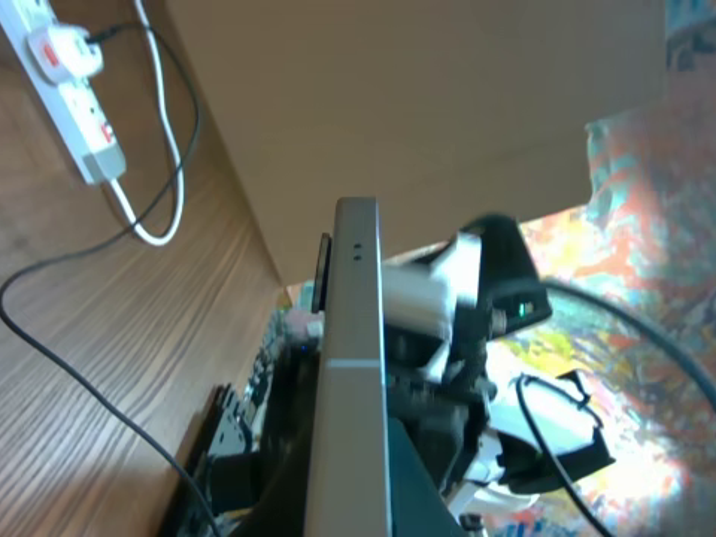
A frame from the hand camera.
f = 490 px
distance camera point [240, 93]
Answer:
Close to 0.868m.
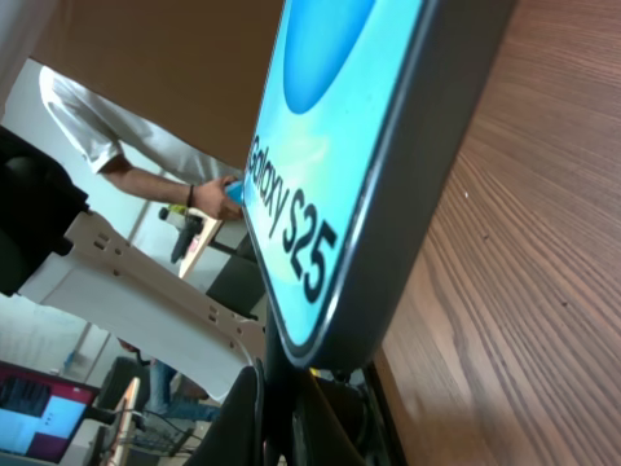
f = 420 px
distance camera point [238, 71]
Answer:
Close to 0.755m.
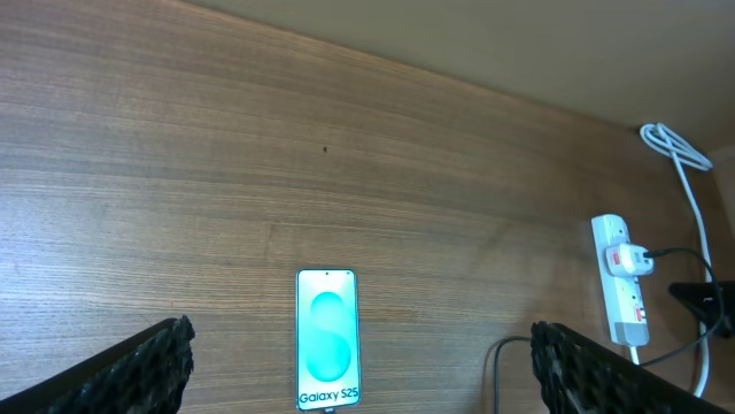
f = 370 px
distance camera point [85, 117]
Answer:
Close to 0.392m.
